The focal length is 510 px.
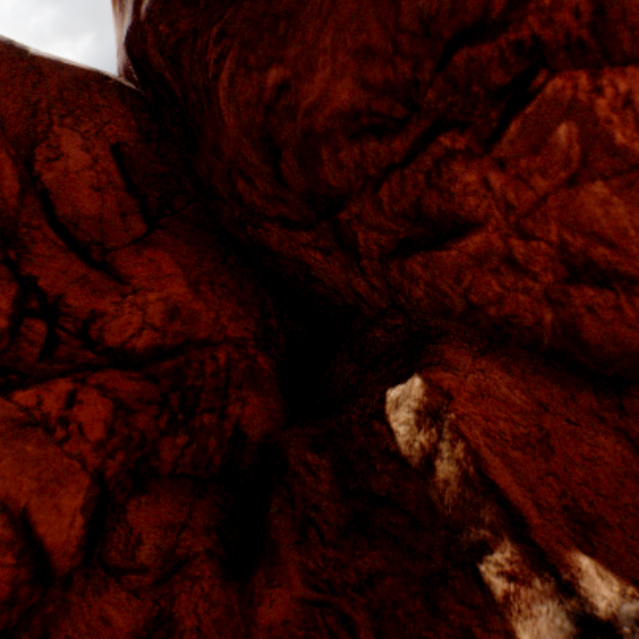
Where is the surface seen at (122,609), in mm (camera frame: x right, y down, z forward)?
(-2112, 3138, 6492)

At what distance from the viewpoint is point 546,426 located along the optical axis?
6743mm

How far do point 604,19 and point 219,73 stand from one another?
6895 mm

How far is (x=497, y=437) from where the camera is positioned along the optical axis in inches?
254

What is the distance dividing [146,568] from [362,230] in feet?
17.9

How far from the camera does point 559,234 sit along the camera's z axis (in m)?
6.16

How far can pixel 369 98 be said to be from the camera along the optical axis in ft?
23.3

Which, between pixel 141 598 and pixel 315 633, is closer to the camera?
pixel 315 633

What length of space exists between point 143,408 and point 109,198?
14.0 ft

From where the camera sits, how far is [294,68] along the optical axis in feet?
25.9

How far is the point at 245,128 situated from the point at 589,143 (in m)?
6.17

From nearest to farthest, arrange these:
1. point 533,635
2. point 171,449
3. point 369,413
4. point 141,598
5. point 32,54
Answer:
point 533,635 < point 141,598 < point 369,413 < point 171,449 < point 32,54

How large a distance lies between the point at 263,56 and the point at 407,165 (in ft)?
11.3

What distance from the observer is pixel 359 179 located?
307 inches

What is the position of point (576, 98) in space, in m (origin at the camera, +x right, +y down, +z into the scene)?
(2.89, -2.47, 5.08)

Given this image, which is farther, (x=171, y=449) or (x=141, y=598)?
(x=171, y=449)

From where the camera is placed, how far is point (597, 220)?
563cm

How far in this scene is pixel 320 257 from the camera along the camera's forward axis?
9840 millimetres

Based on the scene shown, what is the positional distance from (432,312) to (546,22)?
4787 mm

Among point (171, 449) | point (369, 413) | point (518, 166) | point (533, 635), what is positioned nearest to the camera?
point (533, 635)

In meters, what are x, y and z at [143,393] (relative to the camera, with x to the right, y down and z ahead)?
(-2.76, 1.09, 8.84)

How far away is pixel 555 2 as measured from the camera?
193 inches

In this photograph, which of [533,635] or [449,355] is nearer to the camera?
[533,635]
